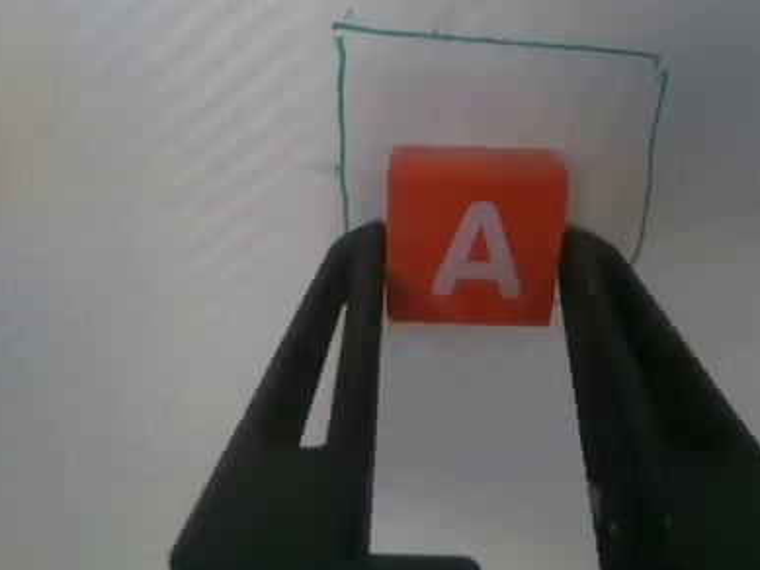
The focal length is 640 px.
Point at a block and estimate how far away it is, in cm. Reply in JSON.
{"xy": [477, 200], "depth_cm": 10.7}
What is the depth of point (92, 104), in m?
0.114
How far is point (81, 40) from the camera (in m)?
0.110
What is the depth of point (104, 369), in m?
0.140
